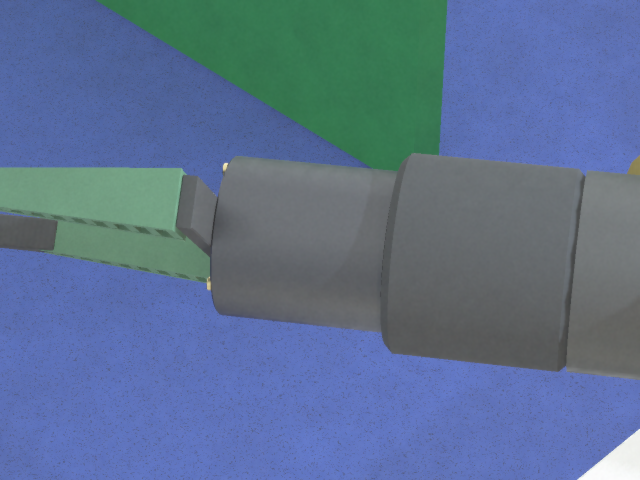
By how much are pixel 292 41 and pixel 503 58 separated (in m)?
0.308

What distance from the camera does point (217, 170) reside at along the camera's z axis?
7.240 feet

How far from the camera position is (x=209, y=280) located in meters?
0.707

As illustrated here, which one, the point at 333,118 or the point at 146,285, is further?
the point at 333,118

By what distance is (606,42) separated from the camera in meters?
2.405

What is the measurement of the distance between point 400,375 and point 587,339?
1278 mm

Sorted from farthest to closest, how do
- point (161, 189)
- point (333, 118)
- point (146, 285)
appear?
point (333, 118) → point (146, 285) → point (161, 189)

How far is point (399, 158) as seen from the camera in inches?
85.02

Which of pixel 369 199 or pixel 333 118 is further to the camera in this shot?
pixel 333 118

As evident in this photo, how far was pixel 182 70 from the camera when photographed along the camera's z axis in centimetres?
235.6

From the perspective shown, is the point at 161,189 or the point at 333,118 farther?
the point at 333,118

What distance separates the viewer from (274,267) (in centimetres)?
69.8

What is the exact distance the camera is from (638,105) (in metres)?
2.305

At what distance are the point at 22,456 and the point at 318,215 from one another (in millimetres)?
1224

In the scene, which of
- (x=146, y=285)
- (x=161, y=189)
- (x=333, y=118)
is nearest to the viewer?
(x=161, y=189)

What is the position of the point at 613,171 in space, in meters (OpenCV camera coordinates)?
(0.331, -0.077, 2.208)

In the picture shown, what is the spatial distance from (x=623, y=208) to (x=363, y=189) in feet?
0.304

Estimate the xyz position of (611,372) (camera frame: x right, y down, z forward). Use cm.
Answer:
(10.4, 4.7, 69.6)

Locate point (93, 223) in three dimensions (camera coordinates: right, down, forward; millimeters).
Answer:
(-79, -6, 687)

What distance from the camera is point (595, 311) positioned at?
0.674 metres

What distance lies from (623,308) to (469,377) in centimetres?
128.6

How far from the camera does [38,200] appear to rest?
0.684 m

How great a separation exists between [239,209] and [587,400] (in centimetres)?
127.3
